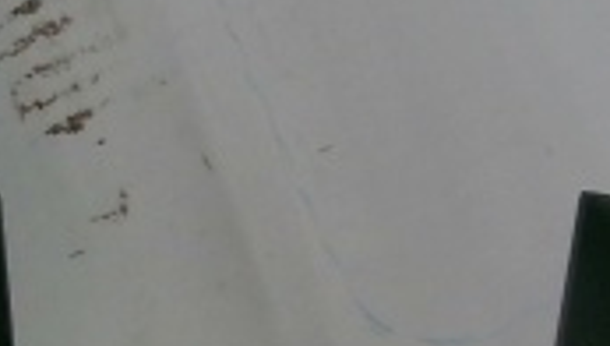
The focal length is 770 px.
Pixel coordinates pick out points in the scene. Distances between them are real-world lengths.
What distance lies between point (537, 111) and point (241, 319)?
0.399 feet

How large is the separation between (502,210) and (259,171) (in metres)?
0.081

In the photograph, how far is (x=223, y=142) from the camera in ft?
0.834

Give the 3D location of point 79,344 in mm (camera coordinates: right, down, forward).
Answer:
(-72, 54, 235)

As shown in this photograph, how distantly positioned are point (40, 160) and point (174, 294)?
6.3 cm

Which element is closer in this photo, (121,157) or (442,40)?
(121,157)

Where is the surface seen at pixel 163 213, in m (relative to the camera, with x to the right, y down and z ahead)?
(-0.046, 0.013, 0.247)

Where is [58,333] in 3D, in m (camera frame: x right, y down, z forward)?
(-0.079, 0.051, 0.235)

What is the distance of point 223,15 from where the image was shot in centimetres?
26.5

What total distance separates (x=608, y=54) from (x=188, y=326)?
0.170m

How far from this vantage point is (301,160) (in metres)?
0.256

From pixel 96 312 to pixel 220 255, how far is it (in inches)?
1.71

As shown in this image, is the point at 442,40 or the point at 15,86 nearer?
the point at 15,86

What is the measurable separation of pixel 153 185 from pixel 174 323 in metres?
0.045

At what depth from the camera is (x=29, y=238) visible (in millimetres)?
240

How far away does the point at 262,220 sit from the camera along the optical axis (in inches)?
9.84

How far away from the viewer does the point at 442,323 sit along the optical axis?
249 millimetres

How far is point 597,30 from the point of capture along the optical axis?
0.279 meters

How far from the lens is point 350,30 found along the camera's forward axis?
0.881ft

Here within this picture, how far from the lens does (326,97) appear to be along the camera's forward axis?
0.859 ft
